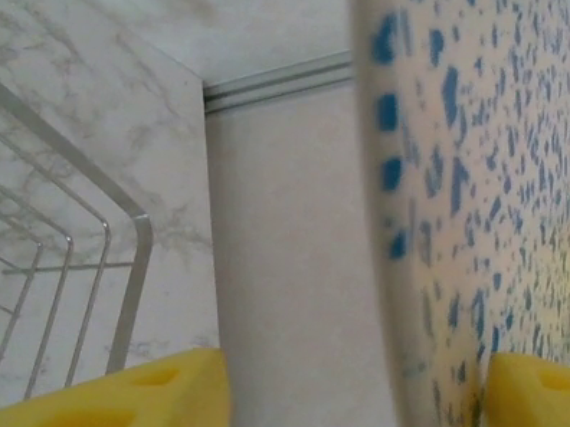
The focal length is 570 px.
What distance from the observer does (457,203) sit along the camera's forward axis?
85 mm

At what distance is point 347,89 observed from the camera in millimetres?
751

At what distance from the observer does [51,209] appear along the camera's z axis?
0.501 m

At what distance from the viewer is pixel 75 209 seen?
0.527 metres

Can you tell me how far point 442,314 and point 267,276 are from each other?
68.0 cm

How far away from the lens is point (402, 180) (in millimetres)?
69

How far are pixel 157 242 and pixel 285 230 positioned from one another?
187mm

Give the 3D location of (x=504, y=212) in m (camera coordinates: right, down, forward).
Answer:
(0.044, 0.000, 0.108)

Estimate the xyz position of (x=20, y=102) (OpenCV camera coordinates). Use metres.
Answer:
(-0.214, -0.091, 0.484)

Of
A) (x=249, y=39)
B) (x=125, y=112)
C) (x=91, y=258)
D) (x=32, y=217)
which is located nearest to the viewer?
(x=32, y=217)

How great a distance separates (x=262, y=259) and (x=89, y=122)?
0.968 feet

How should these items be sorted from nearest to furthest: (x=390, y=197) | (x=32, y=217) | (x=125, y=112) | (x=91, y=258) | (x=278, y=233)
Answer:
(x=390, y=197)
(x=32, y=217)
(x=91, y=258)
(x=125, y=112)
(x=278, y=233)

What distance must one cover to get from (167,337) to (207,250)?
0.448 feet

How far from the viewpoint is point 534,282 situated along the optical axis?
13.2cm

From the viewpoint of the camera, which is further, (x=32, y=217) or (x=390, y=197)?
(x=32, y=217)

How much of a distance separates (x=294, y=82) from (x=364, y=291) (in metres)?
0.295

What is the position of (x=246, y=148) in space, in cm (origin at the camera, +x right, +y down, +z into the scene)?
(-5.1, -9.1, 80.0)

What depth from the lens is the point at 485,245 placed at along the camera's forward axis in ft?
0.320

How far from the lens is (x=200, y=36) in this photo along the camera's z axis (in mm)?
671

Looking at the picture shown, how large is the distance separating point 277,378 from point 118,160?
33.9cm

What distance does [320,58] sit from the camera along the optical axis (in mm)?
740

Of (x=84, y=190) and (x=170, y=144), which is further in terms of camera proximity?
(x=170, y=144)
